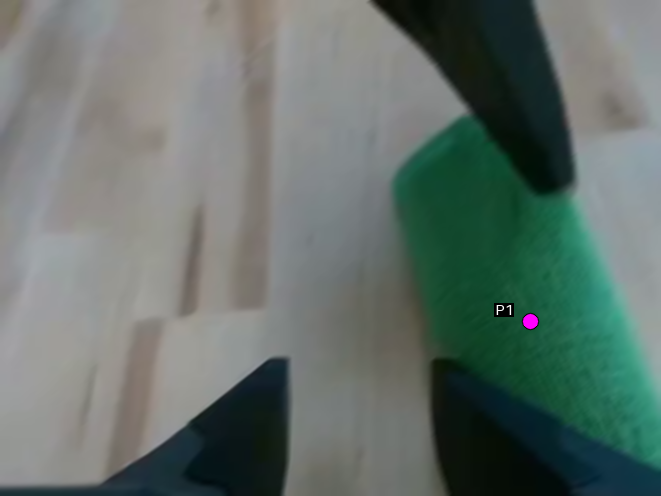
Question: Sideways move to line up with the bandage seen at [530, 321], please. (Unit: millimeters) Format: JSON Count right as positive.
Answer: {"right_mm": 29}

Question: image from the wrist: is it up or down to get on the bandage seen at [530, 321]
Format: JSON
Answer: {"estimate": "up"}

